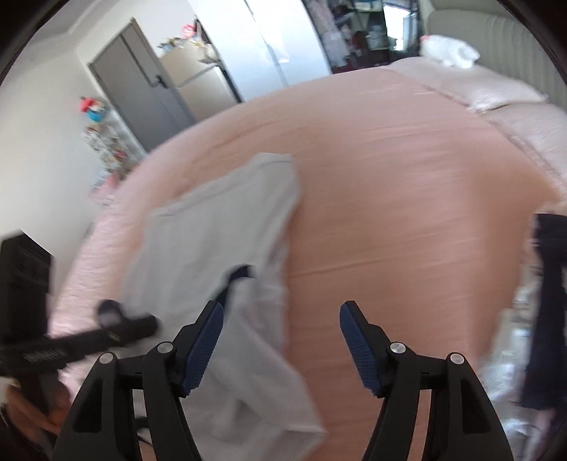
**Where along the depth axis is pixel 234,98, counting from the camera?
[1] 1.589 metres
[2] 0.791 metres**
1

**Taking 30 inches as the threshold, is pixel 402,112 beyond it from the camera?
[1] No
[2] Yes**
1

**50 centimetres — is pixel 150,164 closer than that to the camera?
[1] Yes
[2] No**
2

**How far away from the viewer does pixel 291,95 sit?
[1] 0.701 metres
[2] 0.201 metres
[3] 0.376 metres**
1

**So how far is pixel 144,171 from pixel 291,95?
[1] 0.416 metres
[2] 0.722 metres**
2

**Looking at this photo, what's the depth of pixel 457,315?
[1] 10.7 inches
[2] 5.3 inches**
2

